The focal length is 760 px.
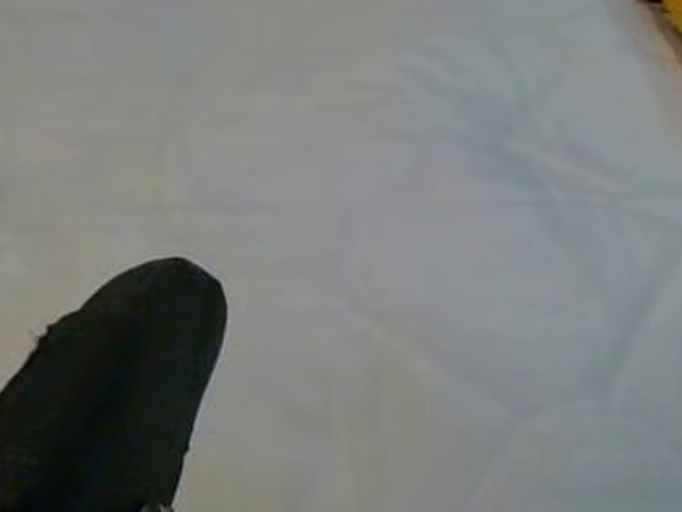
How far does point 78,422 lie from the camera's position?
2.66 inches

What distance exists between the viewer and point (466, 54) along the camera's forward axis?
378 millimetres

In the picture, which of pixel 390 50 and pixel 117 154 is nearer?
pixel 117 154

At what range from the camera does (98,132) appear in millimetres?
352

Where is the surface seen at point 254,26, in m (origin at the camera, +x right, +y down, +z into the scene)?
(-0.046, -0.122, 0.406)

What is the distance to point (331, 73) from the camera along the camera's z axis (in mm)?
373

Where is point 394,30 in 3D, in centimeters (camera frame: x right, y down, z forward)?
(2.8, -11.8, 39.6)

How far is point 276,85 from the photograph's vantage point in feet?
1.209

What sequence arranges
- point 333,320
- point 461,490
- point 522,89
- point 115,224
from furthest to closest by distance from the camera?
1. point 522,89
2. point 115,224
3. point 333,320
4. point 461,490

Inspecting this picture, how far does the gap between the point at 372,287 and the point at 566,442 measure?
0.088 m

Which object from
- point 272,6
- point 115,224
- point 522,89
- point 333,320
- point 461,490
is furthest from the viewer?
point 272,6

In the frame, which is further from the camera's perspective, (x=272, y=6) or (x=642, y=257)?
(x=272, y=6)

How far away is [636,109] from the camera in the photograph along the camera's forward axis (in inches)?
13.45

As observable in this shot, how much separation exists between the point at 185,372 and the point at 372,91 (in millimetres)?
290

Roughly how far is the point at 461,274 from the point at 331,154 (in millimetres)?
86

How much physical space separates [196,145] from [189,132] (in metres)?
0.010

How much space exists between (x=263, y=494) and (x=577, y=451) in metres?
0.103

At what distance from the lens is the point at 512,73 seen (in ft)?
1.202

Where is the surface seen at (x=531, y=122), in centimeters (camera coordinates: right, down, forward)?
(8.7, -6.1, 34.0)

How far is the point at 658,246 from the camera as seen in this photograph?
0.288 m

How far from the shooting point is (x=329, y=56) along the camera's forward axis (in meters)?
0.383

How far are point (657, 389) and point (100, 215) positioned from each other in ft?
0.736

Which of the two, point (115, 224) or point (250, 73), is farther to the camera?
point (250, 73)
